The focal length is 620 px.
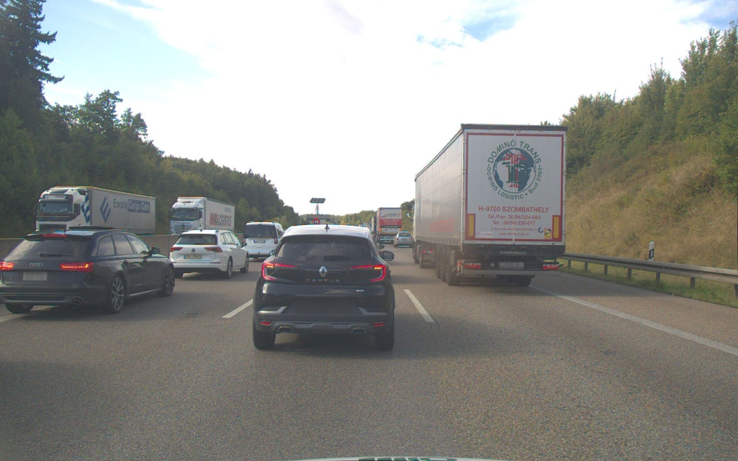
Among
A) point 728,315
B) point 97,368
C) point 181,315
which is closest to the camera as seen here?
point 97,368

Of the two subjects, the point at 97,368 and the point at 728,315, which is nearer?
the point at 97,368

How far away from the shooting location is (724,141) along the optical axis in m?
25.7

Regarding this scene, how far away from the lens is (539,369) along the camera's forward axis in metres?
6.97

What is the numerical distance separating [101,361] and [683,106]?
47480 mm

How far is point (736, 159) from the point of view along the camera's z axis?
2929 cm

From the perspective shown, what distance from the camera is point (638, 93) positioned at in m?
58.7

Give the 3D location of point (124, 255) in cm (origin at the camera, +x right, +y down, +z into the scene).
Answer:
(-423, 46, 1048)

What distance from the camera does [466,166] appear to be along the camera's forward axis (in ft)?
48.9

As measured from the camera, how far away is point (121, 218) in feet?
160

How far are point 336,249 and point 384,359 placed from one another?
1364 mm

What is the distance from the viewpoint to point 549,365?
7.14m

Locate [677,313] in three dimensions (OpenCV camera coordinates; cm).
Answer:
(587, 160, 1207)

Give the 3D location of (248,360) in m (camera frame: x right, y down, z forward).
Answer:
(-1.46, 1.48, 7.19)

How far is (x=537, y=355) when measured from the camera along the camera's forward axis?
777 centimetres

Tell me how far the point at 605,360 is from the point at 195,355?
4.93 metres

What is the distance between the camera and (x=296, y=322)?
23.5ft

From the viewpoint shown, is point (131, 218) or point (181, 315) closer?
point (181, 315)

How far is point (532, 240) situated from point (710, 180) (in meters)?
19.2

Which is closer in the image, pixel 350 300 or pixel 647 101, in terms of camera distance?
pixel 350 300

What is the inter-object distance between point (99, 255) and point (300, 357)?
15.8 ft

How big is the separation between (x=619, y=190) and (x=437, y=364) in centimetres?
3903

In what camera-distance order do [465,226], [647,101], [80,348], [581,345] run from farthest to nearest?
[647,101] → [465,226] → [581,345] → [80,348]
